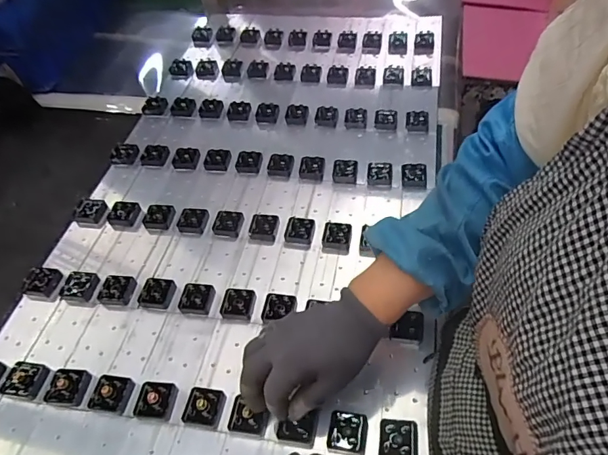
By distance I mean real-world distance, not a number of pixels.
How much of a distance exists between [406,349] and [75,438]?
1.160 feet

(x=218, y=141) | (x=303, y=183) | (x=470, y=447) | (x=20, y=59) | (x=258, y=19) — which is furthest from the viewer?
(x=258, y=19)

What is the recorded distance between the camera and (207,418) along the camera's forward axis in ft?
1.441

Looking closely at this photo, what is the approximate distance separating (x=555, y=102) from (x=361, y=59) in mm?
650

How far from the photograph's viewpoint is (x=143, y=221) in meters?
0.630

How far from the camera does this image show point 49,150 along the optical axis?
799mm

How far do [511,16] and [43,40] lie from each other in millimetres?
980

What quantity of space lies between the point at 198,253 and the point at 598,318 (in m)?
0.492

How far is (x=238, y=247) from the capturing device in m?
0.595

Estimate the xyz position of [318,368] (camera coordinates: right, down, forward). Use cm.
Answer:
(1.3, 12.2, 37.8)

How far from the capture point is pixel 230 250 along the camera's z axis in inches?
23.39

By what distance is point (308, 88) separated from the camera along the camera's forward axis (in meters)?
0.811

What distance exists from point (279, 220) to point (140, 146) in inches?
11.58

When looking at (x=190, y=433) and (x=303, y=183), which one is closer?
(x=190, y=433)

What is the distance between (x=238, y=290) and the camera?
20.92 inches

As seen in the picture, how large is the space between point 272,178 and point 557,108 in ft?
1.479

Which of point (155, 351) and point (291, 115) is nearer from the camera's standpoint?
point (155, 351)

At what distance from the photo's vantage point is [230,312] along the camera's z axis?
51.8 centimetres

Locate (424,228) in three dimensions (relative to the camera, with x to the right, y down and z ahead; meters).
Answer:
(0.107, 0.001, 0.382)

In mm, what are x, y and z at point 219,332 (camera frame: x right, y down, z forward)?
(-96, 121, 515)

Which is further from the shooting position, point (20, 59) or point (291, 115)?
point (20, 59)

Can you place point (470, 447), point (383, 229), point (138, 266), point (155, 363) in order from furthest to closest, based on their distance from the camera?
point (138, 266), point (155, 363), point (383, 229), point (470, 447)

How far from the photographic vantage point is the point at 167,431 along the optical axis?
452mm
